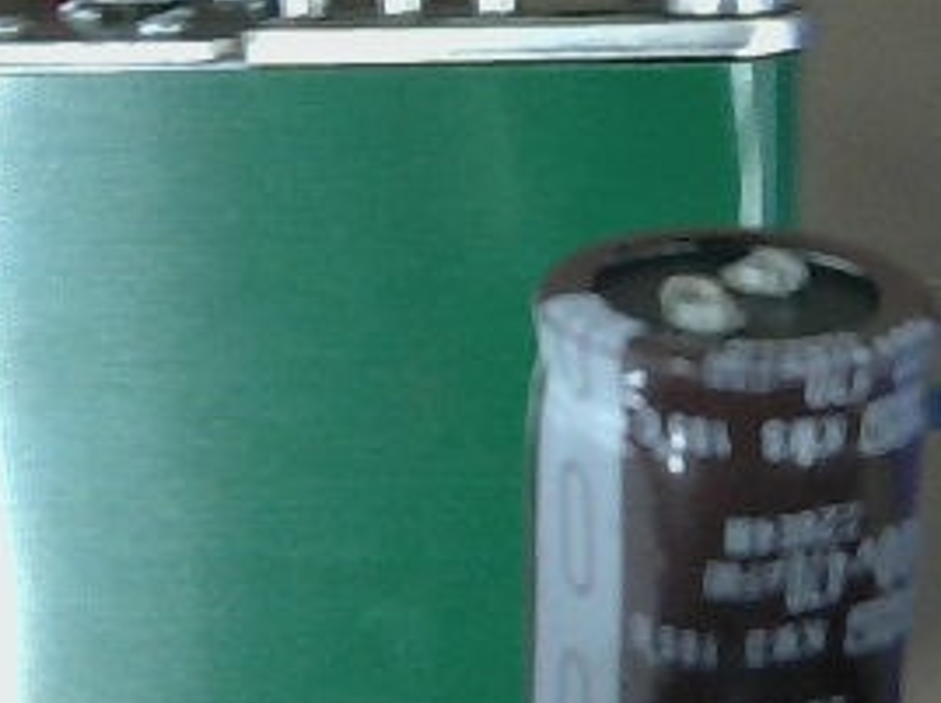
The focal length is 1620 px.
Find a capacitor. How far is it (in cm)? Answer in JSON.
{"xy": [729, 431], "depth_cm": 11.8}
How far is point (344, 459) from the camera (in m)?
0.244
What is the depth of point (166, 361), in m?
0.243
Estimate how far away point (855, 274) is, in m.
0.135
